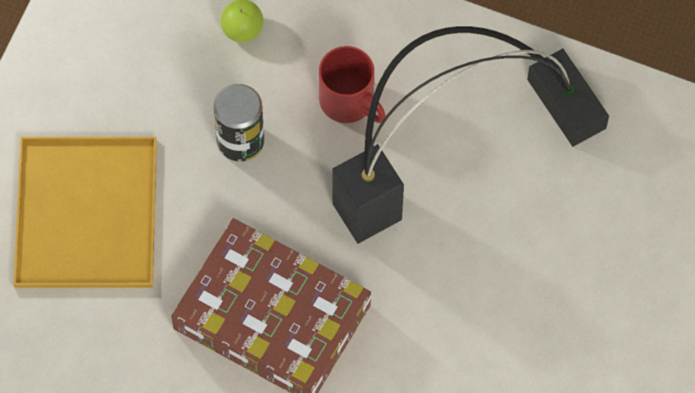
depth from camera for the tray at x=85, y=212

3.72 meters

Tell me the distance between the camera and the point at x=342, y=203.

3.67 meters

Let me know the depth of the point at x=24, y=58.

3.82 meters

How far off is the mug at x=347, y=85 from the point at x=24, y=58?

0.46 meters

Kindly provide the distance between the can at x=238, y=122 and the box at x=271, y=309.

0.26 meters

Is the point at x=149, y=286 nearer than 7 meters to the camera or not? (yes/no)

yes

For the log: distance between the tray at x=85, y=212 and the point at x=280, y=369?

0.37 meters

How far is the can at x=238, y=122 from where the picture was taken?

3.65 meters

